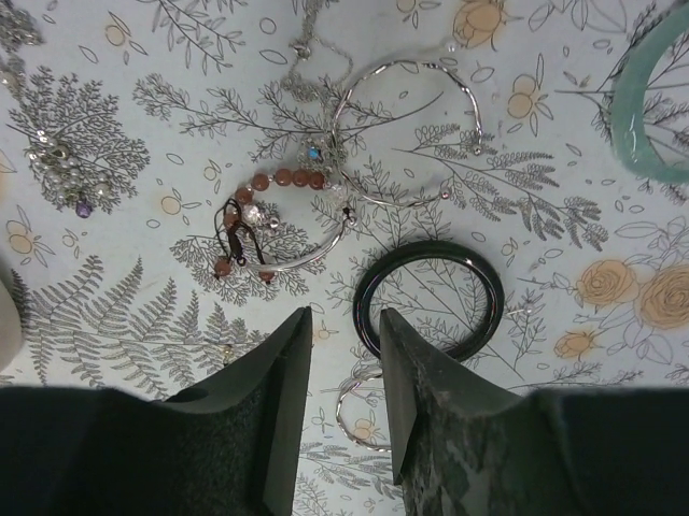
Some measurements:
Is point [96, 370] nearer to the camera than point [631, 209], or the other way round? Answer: Point [631, 209]
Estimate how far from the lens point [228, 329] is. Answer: Approx. 22.9 cm
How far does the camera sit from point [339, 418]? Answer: Approx. 25.6 cm
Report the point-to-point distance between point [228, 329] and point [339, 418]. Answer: Approx. 8.8 cm
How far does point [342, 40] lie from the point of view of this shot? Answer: Approx. 17.0 cm
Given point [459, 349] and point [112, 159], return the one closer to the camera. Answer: Point [112, 159]
